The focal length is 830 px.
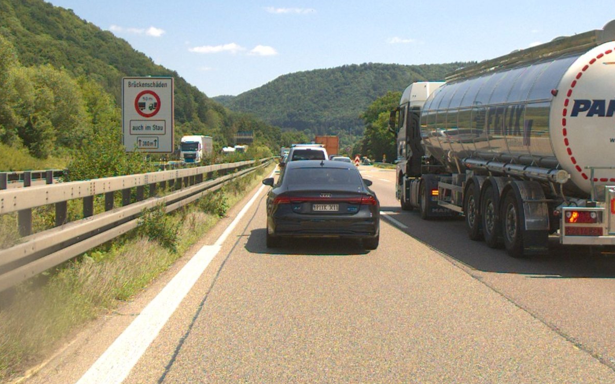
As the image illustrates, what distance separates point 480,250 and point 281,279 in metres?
4.75

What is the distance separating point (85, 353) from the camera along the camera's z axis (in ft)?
21.5

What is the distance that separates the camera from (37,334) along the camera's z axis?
6.23 meters

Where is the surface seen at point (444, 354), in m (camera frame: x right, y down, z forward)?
(1.06, 1.20, 6.50)

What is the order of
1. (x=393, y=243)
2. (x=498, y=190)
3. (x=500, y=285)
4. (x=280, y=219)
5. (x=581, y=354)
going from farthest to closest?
(x=393, y=243), (x=498, y=190), (x=280, y=219), (x=500, y=285), (x=581, y=354)

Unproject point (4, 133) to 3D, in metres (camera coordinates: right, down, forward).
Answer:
(-26.30, -4.88, 72.24)

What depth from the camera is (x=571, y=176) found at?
1107cm

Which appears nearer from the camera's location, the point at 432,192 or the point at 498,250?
the point at 498,250

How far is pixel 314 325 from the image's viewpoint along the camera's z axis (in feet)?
24.7

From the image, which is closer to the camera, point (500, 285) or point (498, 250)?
point (500, 285)

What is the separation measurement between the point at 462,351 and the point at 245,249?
730cm

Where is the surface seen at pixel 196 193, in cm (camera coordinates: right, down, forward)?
(-275, 3, 2072)

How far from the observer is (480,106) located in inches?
628

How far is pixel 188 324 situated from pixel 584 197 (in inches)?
315

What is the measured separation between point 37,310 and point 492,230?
947cm

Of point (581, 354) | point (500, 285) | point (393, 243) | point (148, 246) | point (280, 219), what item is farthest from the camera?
point (393, 243)

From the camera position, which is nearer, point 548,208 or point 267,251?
point 548,208

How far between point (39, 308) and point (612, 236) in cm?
721

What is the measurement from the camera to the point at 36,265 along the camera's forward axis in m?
7.34

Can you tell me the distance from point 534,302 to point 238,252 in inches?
219

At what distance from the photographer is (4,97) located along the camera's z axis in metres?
72.1

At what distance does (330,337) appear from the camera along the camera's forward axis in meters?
7.15

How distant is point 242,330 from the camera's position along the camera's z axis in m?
7.28
